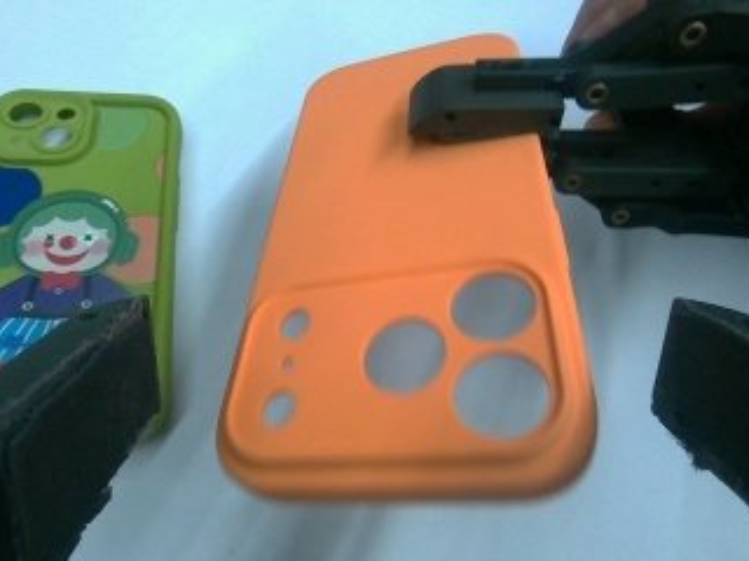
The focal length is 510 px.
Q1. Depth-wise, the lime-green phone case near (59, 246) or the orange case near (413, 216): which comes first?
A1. orange case

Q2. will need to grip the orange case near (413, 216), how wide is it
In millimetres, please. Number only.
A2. 75

